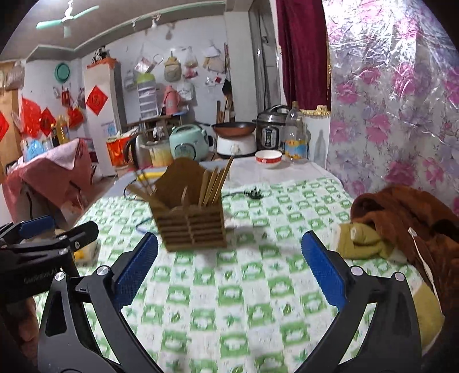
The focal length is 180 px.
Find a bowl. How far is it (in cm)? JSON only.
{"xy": [268, 158], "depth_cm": 73.0}
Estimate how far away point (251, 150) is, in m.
0.937
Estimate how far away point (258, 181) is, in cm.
65.6
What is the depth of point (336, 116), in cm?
57.1
